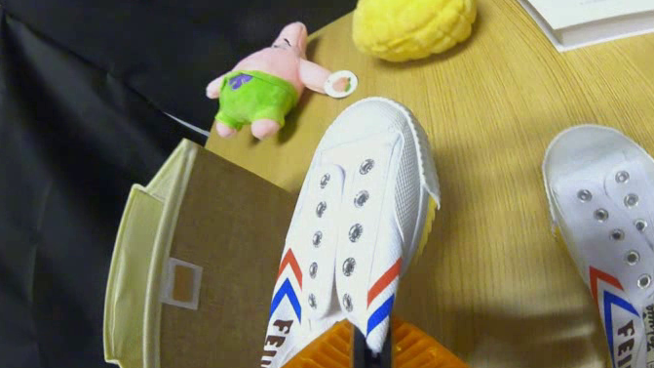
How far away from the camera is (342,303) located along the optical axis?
5.12 inches

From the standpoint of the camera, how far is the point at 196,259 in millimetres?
239

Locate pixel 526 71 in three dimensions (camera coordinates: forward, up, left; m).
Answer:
(0.249, 0.128, -0.190)

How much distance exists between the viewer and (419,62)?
0.37 meters

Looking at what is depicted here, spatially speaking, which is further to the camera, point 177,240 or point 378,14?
point 378,14

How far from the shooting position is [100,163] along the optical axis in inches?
33.68

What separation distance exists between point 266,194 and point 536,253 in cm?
25.8

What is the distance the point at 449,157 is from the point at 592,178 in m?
0.15

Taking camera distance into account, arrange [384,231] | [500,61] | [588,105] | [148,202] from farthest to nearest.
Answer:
[148,202]
[500,61]
[588,105]
[384,231]

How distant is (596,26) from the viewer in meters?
0.18

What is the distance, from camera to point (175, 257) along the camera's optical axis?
0.22 meters

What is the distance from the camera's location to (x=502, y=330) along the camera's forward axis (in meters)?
0.19

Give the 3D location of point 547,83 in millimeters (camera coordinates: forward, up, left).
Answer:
(229, 108, -198)

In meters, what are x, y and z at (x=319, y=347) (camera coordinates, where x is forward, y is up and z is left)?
(0.107, -0.071, 0.005)

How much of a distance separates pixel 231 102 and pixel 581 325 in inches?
21.68

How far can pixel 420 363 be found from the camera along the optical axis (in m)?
0.09

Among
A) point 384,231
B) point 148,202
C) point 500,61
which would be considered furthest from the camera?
point 148,202

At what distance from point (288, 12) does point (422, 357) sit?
786 mm

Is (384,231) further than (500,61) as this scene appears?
No

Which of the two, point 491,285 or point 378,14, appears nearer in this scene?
point 491,285

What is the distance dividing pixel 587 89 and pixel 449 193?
0.17 metres

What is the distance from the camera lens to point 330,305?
0.14 meters

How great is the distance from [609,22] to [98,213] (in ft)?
3.98
